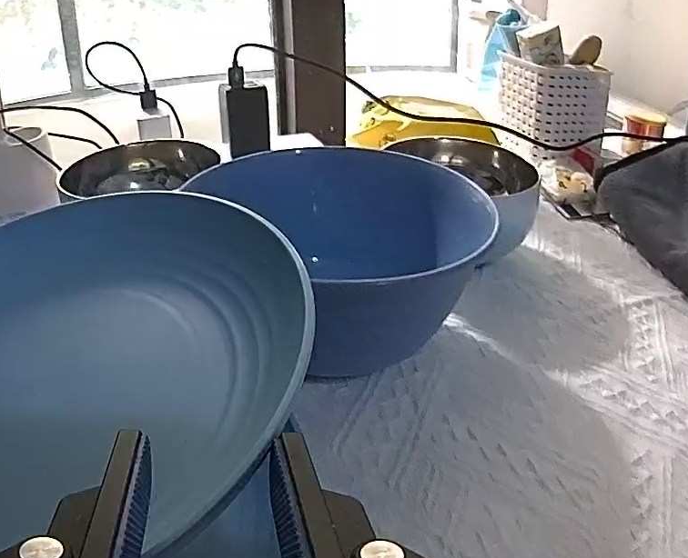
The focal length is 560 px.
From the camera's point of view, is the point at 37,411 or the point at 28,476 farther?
the point at 37,411

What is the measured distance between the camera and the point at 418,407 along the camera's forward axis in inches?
10.86

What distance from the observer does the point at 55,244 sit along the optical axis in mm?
213

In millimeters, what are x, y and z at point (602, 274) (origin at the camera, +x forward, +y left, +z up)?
(393, -198, 5)

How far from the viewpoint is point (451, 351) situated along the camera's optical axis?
1.032ft

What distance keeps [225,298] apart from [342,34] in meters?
0.52

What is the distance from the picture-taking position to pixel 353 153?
348mm

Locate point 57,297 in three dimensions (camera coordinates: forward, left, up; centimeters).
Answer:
(20.4, 11.4, -0.7)

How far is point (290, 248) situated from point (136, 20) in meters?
1.97

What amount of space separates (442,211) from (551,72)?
10.87 inches

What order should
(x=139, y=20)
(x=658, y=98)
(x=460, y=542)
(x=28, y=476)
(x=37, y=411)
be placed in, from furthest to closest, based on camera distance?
(x=658, y=98) > (x=139, y=20) > (x=460, y=542) > (x=37, y=411) > (x=28, y=476)

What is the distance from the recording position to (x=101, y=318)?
19.8cm

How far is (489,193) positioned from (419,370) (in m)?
0.16

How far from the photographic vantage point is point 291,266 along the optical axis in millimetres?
172

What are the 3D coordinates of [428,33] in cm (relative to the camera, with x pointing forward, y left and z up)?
(221.1, -40.0, 102.9)

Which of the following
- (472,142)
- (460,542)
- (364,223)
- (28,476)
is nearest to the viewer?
(28,476)

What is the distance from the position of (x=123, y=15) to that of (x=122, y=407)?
1.98 meters

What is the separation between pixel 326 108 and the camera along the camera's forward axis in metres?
0.65

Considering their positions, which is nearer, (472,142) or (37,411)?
(37,411)

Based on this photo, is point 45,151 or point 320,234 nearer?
point 320,234

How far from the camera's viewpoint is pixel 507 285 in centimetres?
37.6

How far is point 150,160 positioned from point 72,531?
365 mm

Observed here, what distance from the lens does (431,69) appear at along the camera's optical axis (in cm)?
230.8
